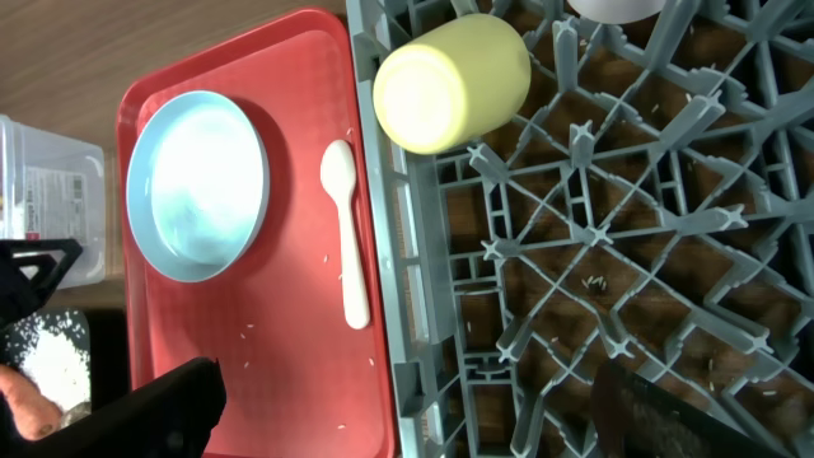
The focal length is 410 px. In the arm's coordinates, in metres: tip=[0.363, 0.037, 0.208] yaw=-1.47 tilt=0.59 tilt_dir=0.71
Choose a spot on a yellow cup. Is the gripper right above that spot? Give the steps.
Yellow cup: pixel (452, 82)
Spot straight below the gripper: (510, 291)
Error right in the picture ≈ -0.015 m
Error up in the picture ≈ 0.111 m
Picture right, in the arm's axes = (cos(yaw), sin(yaw)) = (cos(-1.47), sin(-1.47)) = (0.101, -0.995)
Picture up, in the arm's axes = (-sin(yaw), cos(yaw)) = (0.995, 0.101)
Move = error right × picture right + error up × picture up = -0.015 × (0.101, -0.995) + 0.111 × (0.995, 0.101) = (0.109, 0.026) m
New position = tip + move = (0.363, 0.037) + (0.109, 0.026) = (0.472, 0.063) m
Distance to move = √(0.109² + 0.026²) = 0.112 m
Lined up (within 0.02 m)? 0.112 ≥ 0.02, so no
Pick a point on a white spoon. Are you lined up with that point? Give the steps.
White spoon: pixel (346, 235)
Spot straight below the gripper: (510, 291)
Error right in the picture ≈ -0.133 m
Error up in the picture ≈ 0.040 m
Picture right, in the arm's axes = (cos(yaw), sin(yaw)) = (cos(-1.47), sin(-1.47)) = (0.101, -0.995)
Picture up, in the arm's axes = (-sin(yaw), cos(yaw)) = (0.995, 0.101)
Move = error right × picture right + error up × picture up = -0.133 × (0.101, -0.995) + 0.040 × (0.995, 0.101) = (0.026, 0.136) m
New position = tip + move = (0.363, 0.037) + (0.026, 0.136) = (0.389, 0.173) m
Distance to move = √(0.026² + 0.136²) = 0.138 m
Lined up (within 0.02 m)? 0.138 ≥ 0.02, so no
